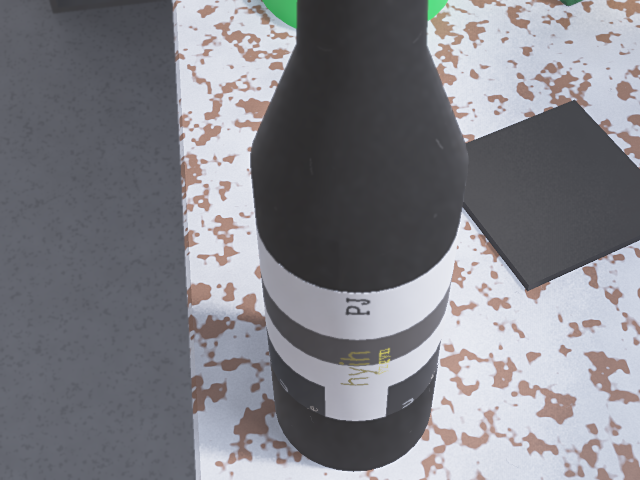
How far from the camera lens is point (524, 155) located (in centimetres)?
45.7

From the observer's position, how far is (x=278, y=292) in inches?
11.73

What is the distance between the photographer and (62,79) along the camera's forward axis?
1.784 meters

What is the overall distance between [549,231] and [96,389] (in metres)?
1.079

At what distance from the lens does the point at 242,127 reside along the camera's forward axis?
476 mm

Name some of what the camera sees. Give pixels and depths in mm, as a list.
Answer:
- tile (552, 193): 443 mm

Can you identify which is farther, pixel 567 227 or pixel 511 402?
pixel 567 227

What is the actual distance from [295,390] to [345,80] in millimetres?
135

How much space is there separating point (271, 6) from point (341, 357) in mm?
268

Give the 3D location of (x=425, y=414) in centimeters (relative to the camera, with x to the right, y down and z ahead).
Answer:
(3.8, 6.3, 36.5)

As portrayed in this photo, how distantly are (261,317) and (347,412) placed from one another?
0.088 metres

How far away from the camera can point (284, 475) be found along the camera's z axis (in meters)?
0.370

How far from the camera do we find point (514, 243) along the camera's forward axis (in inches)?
16.81

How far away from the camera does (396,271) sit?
27.3 centimetres

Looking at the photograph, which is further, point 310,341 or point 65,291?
point 65,291

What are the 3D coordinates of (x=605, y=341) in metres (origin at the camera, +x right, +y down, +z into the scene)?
(0.113, 0.040, 0.402)

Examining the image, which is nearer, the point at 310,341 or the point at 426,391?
the point at 310,341

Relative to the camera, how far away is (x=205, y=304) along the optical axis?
0.416 metres
